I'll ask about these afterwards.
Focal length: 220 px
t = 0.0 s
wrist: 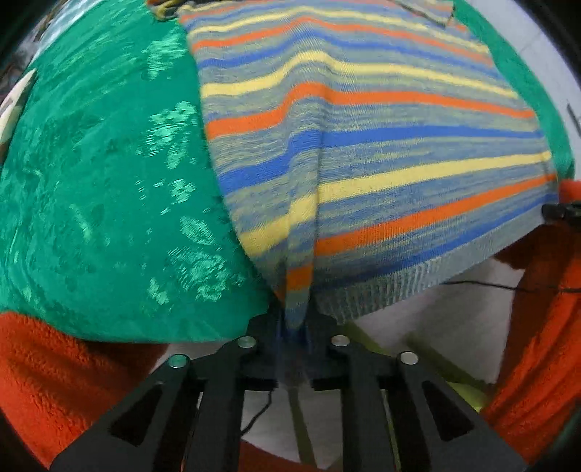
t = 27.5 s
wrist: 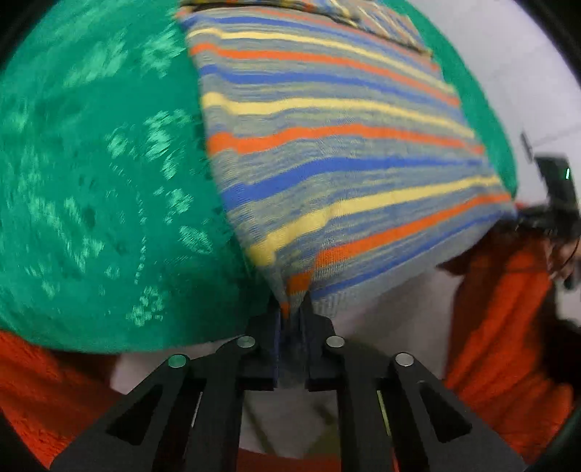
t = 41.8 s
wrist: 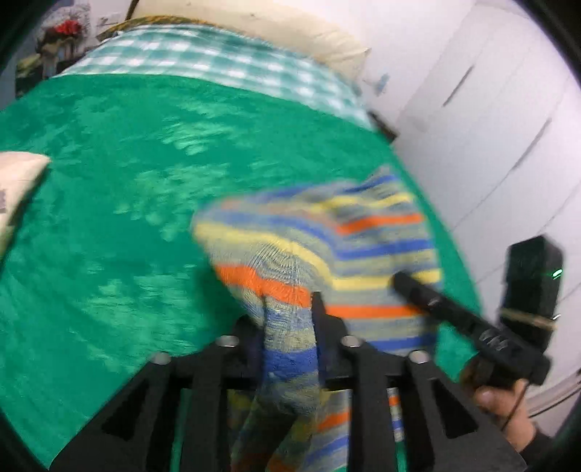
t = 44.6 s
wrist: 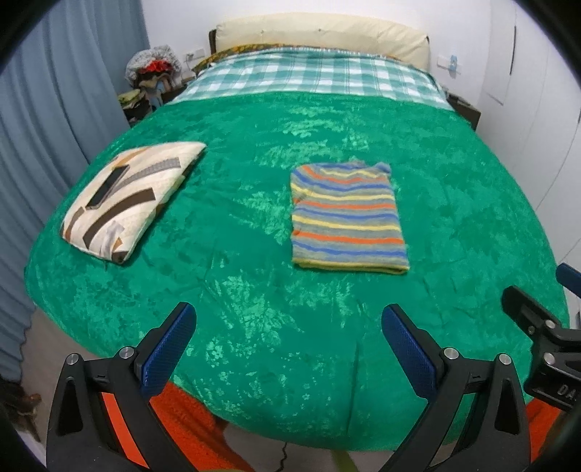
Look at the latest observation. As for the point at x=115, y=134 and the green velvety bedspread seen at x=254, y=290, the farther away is the point at x=115, y=134.
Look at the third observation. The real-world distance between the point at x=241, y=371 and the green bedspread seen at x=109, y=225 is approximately 25.6 centimetres.
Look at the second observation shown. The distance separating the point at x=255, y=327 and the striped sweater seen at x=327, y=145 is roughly 10.7 centimetres.
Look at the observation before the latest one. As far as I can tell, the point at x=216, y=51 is 84.4 centimetres from the camera.
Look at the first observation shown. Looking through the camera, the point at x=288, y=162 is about 10.4 centimetres away.
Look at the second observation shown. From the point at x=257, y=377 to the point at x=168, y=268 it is 6.5 centimetres.
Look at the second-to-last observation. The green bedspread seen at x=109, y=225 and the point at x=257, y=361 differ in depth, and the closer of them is the point at x=257, y=361.
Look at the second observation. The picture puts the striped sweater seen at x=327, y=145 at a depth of 12.6 centimetres.
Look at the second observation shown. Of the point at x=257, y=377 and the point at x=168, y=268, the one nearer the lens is the point at x=257, y=377.
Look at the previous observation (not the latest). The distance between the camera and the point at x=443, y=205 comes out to 124.7 centimetres.
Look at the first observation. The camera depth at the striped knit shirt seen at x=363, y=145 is 10.5 centimetres.
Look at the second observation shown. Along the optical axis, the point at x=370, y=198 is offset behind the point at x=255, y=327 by 4.7 centimetres.
